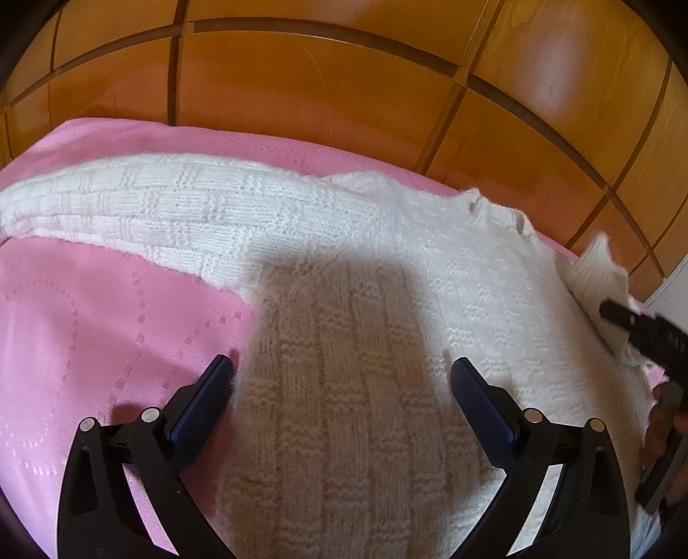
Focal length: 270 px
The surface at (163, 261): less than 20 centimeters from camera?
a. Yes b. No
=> a
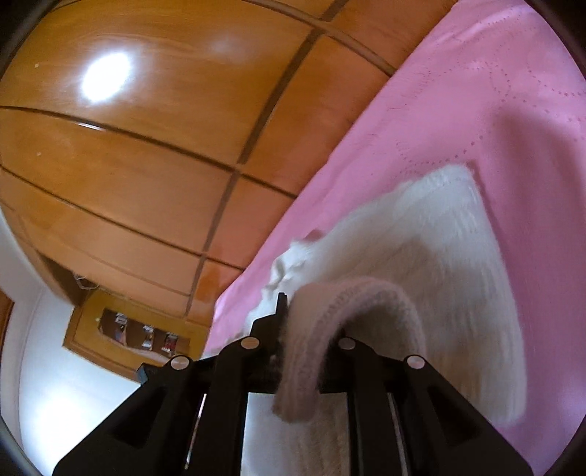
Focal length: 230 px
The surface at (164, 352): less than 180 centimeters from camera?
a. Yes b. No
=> b
